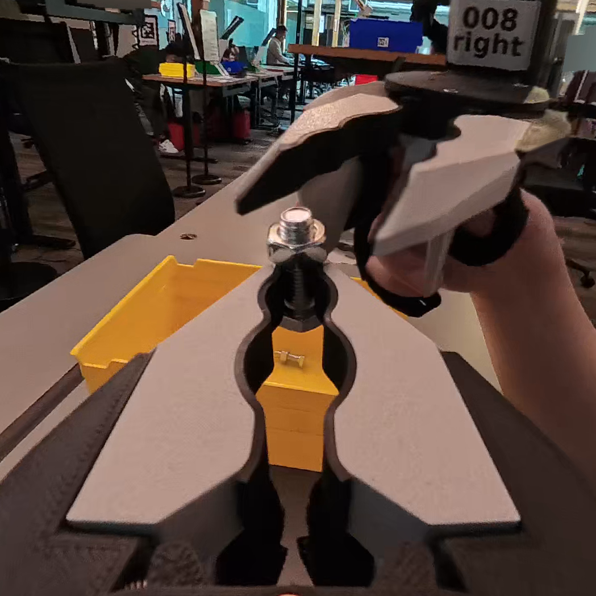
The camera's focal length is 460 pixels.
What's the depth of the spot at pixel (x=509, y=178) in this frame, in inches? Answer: approx. 5.7 in
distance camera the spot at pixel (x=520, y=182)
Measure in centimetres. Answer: approx. 16.5 cm
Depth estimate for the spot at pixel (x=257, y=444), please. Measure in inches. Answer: approx. 3.0 in
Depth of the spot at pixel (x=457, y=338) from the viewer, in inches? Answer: approx. 24.6 in
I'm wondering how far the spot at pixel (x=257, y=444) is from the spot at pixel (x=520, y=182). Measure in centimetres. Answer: approx. 14.1 cm
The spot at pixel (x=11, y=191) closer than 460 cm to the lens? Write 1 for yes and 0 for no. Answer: 1
